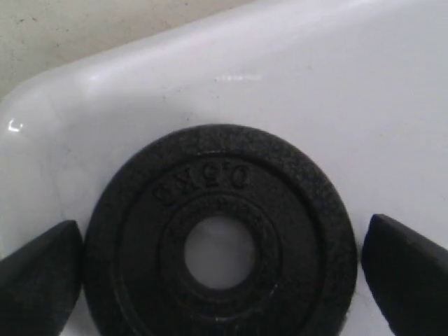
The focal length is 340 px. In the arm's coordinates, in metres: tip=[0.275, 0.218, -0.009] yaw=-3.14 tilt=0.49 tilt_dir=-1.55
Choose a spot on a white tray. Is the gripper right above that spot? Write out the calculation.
White tray: at (281, 84)
Going straight down, the gripper lands at: (227, 250)
Error right in the image ≈ 0.019 m
Error up in the image ≈ 0.061 m
Image right, in the arm's axes = (cos(yaw), sin(yaw)) = (cos(-3.14), sin(-3.14)) = (-1.000, -0.002)
Image up, in the arm's axes = (-sin(yaw), cos(yaw)) = (0.002, -1.000)
Move = error right * image right + error up * image up = 0.019 * (-1.000, -0.002) + 0.061 * (0.002, -1.000) = (-0.019, -0.061) m
Goal = tip + move = (0.275, 0.218) + (-0.019, -0.061) = (0.256, 0.157) m
Distance to move = sqrt((-0.019)^2 + (-0.061)^2) = 0.064 m
Lined up (within 0.02 m)? 0.064 >= 0.02, so no
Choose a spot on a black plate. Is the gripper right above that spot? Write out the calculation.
Black plate: at (220, 237)
Going straight down, the gripper lands at: (227, 250)
Error right in the image ≈ -0.003 m
Error up in the image ≈ 0.004 m
Image right, in the arm's axes = (cos(yaw), sin(yaw)) = (cos(-3.14), sin(-3.14)) = (-1.000, -0.002)
Image up, in the arm's axes = (-sin(yaw), cos(yaw)) = (0.002, -1.000)
Move = error right * image right + error up * image up = -0.003 * (-1.000, -0.002) + 0.004 * (0.002, -1.000) = (0.003, -0.004) m
Goal = tip + move = (0.275, 0.218) + (0.003, -0.004) = (0.278, 0.214) m
Distance to move = sqrt(0.003^2 + (-0.004)^2) = 0.005 m
Lined up (within 0.02 m)? 0.005 < 0.02, so yes
